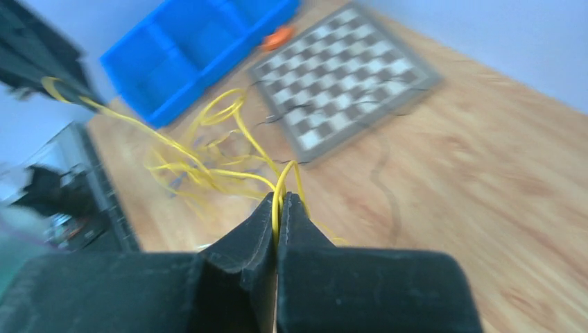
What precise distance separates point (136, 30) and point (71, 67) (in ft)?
1.735

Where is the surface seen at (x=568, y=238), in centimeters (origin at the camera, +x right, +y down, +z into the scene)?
(36.3, 9.7, 38.6)

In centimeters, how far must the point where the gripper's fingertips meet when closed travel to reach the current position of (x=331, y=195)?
37.4

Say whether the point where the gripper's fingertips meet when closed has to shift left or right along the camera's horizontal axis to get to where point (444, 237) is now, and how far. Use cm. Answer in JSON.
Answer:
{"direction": "right", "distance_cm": 23.1}

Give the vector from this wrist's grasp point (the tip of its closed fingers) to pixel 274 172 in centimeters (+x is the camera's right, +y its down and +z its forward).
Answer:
(-2.4, -0.4, 41.5)

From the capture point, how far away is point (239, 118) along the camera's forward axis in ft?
2.116

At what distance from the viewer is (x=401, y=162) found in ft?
1.632

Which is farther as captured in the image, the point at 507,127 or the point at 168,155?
the point at 168,155

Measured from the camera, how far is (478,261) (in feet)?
1.337

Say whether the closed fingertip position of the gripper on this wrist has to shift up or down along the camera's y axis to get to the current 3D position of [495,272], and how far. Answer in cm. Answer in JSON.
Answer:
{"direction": "down", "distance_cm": 12.8}

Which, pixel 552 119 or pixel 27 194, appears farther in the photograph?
pixel 27 194

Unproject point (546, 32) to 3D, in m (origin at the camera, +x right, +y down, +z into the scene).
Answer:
(0.346, -0.179, 0.400)

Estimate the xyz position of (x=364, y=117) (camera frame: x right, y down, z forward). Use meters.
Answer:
(0.130, -0.083, 0.527)

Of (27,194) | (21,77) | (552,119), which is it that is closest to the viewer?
(21,77)

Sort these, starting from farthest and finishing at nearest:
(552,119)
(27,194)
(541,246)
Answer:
(27,194)
(552,119)
(541,246)

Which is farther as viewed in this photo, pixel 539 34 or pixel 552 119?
pixel 552 119

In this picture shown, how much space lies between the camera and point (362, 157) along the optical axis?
523 millimetres

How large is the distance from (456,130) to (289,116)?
11.57 inches

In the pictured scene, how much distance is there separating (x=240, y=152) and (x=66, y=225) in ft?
1.479

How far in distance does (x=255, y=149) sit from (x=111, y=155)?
404 millimetres

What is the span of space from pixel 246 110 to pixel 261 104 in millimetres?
36

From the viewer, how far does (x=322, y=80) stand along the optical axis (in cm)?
58.9

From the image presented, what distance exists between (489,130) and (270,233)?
504 mm

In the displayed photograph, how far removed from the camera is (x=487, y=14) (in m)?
0.446

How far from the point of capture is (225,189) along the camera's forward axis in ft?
1.938

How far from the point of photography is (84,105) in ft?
0.910

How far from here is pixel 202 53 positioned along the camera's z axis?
0.778m
